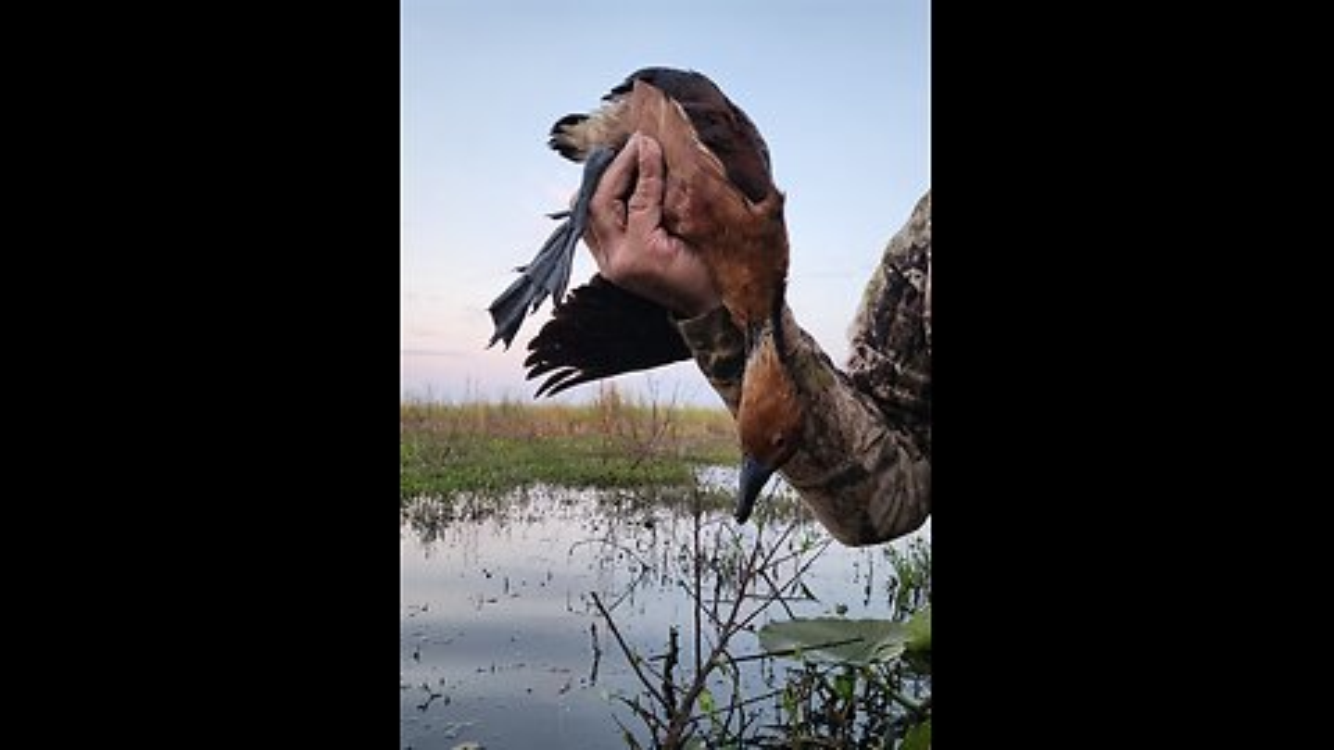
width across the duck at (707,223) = 0.2 meters.
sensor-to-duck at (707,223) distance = 1.3 meters.
